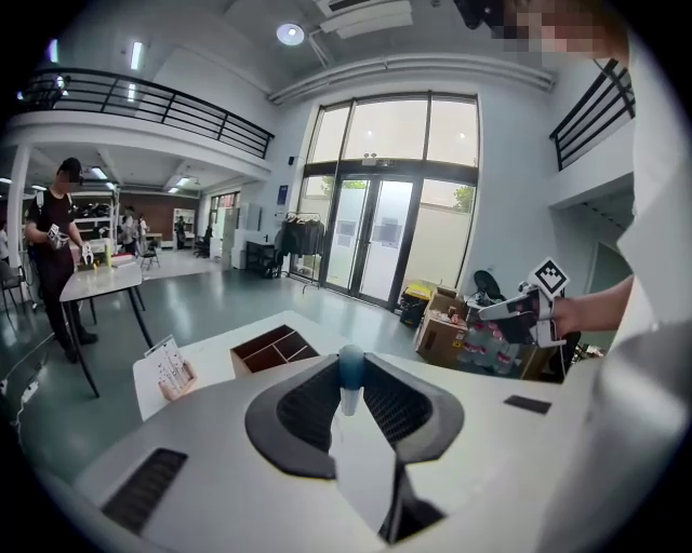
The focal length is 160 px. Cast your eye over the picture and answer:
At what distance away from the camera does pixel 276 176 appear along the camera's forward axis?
3.43 meters

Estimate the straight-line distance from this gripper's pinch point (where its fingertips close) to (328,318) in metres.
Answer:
2.32

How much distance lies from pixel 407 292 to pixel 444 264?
0.81 metres

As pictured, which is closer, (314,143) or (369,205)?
(369,205)

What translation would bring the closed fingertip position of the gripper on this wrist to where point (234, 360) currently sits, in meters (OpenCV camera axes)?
(-0.289, 0.157, 0.219)

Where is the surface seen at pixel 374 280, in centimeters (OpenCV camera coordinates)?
(49.5, 9.5, 302.7)

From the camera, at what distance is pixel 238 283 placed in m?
2.87

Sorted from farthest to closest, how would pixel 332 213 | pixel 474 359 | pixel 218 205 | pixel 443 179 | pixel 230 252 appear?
pixel 218 205, pixel 230 252, pixel 332 213, pixel 443 179, pixel 474 359

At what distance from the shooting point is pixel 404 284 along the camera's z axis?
2.80m

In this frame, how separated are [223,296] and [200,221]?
16.683 feet

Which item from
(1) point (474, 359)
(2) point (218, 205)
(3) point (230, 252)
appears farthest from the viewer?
(2) point (218, 205)

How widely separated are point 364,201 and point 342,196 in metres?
0.53

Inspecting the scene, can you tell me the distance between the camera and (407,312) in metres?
2.45

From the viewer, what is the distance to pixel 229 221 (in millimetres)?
3755

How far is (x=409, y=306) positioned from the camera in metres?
2.40

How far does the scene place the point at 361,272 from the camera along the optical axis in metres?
3.09

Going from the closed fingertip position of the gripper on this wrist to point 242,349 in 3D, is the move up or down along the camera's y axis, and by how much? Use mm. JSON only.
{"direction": "down", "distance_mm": 143}

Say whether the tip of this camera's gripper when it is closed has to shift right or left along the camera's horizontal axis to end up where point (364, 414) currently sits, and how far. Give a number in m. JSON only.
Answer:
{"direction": "right", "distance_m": 0.035}

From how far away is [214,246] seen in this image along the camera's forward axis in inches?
175.47

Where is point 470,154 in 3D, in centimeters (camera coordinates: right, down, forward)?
(205.9, -202.6, 198.6)

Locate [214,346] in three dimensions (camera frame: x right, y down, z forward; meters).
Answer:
(-0.460, 0.245, 0.446)

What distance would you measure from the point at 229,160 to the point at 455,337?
494.1 centimetres

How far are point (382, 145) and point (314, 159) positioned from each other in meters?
1.64

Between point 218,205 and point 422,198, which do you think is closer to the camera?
point 422,198

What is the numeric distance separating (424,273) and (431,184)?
1.55 m

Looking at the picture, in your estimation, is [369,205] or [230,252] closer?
[369,205]

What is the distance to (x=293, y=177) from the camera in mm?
3215
